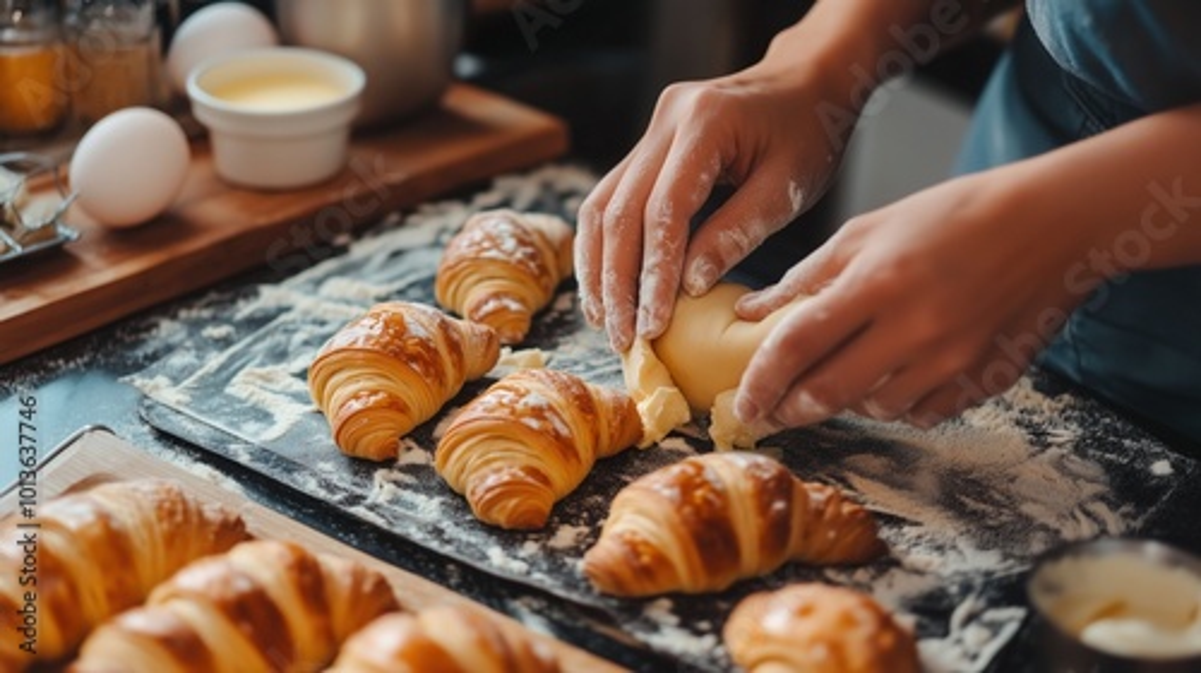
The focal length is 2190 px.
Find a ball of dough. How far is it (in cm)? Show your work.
Pixel: (712, 344)
Opposite edges: (680, 390), (748, 289)
Apparent size = √((748 − 680)² + (390 − 289)²) = 122 px
Real size ≈ 5.1 cm
Depth = focal length × real size ÷ apparent size = 2190 × 5.1 ÷ 122 = 91.5 cm
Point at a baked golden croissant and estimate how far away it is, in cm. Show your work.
Pixel: (721, 527)
Opposite edges: (589, 549), (868, 513)
Apparent size = √((868 − 589)² + (549 − 513)²) = 281 px
Real size ≈ 10.5 cm
Depth = focal length × real size ÷ apparent size = 2190 × 10.5 ÷ 281 = 81.8 cm
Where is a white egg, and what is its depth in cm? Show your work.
Pixel: (130, 167)
Opposite edges: (85, 210), (178, 123)
Apparent size = √((178 − 85)² + (210 − 123)²) = 127 px
Real size ≈ 6.0 cm
Depth = focal length × real size ÷ apparent size = 2190 × 6.0 ÷ 127 = 103.5 cm
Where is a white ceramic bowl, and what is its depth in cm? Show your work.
Pixel: (277, 114)
Opposite edges: (193, 114), (356, 114)
Apparent size = 356 − 193 = 163 px
Real size ≈ 8.2 cm
Depth = focal length × real size ÷ apparent size = 2190 × 8.2 ÷ 163 = 110.2 cm
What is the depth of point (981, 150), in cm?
108.7
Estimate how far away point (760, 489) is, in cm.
82.8
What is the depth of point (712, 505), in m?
0.82
